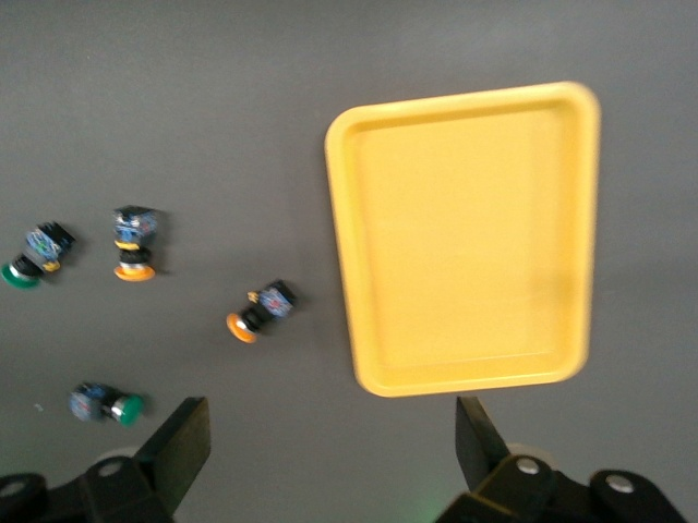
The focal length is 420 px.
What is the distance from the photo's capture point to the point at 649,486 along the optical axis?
0.09 meters

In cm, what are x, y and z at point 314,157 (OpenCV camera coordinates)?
(-4.0, -11.4, 45.5)

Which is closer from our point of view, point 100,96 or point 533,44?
point 533,44

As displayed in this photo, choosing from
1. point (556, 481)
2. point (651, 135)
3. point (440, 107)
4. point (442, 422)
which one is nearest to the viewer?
point (556, 481)

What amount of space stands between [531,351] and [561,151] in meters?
0.24

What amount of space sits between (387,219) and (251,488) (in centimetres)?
43.8

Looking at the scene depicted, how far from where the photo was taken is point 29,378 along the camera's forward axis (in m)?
0.56

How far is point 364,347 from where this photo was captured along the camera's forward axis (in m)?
0.50

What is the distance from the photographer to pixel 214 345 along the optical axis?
0.53m

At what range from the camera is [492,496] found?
90 mm

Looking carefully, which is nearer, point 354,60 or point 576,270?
point 354,60

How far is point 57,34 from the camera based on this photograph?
0.43 metres

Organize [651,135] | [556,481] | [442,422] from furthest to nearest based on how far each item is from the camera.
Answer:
[442,422] → [651,135] → [556,481]

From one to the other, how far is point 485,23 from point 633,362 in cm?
43.4

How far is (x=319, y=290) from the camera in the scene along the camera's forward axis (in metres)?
0.50

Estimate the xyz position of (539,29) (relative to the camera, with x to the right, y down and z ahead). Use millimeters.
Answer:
(184, -229, 410)

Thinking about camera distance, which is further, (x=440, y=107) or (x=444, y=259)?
(x=444, y=259)

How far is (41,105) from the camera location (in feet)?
1.47

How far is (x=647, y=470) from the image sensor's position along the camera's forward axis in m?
0.57

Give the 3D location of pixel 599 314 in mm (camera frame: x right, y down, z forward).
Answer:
(296, 61, 501)

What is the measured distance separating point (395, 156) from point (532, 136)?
0.474 ft

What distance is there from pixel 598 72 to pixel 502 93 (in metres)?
0.11

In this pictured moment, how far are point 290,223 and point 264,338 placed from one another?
0.15 m
